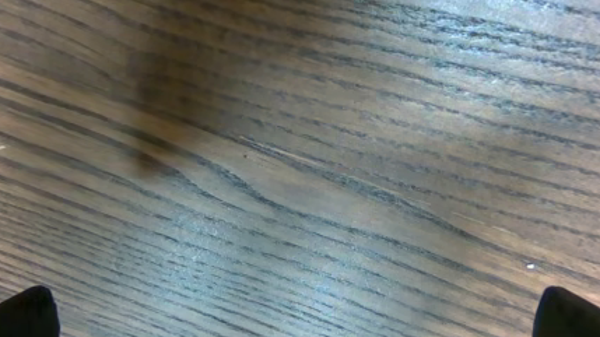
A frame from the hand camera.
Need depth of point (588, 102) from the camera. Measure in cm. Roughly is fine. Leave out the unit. 11
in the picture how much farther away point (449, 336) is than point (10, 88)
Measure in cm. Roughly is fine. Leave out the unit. 2
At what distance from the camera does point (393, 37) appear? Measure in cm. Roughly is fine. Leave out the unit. 10
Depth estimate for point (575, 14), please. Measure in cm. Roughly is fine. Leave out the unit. 10
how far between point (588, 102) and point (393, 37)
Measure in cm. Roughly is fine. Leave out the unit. 5
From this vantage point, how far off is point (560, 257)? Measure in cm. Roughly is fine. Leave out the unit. 12
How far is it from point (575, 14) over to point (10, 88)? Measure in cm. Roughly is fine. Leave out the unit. 14
